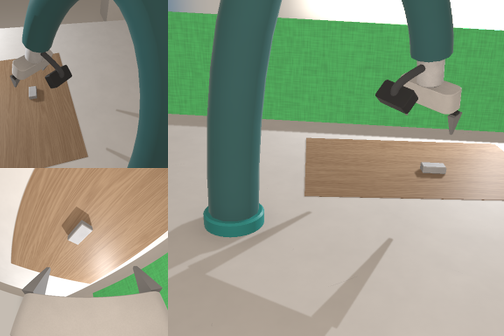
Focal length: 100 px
Q1. Guess how far the block located at <80, 232> is from the lens.
A1. 19 cm.

Q2. Pixel <157, 253> vs pixel <20, 190>: is the first one nearer the camera? Write 1 for yes and 0 for no.
A2. 0

Q3. Let me know the depth of pixel <52, 204>.
A3. 15 cm.

Q4. Need depth of pixel <129, 269> from the camera.
A4. 37 cm.

